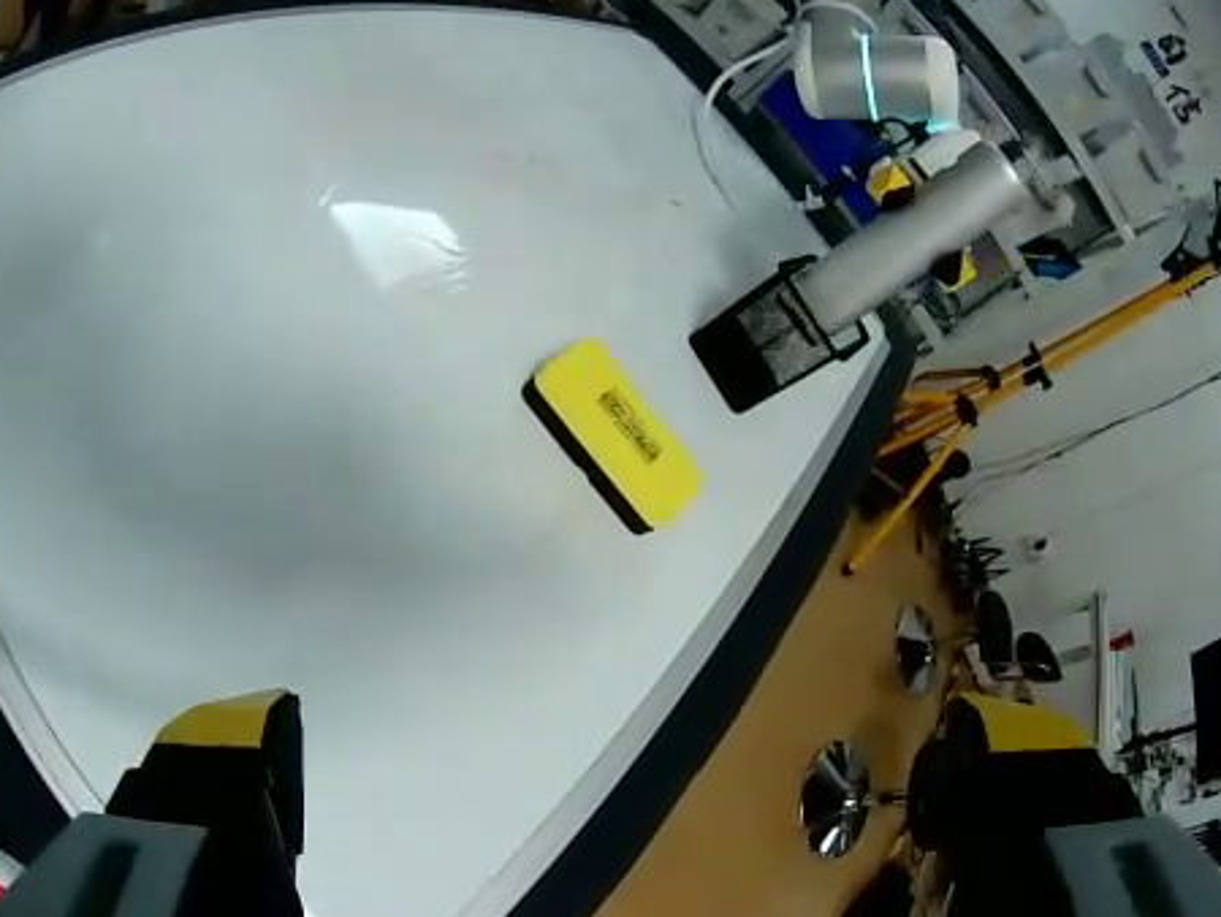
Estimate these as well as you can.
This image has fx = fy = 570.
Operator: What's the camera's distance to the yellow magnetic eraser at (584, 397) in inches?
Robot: 12.2 in.
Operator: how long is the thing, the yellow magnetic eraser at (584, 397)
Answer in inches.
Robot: 4.3 in.
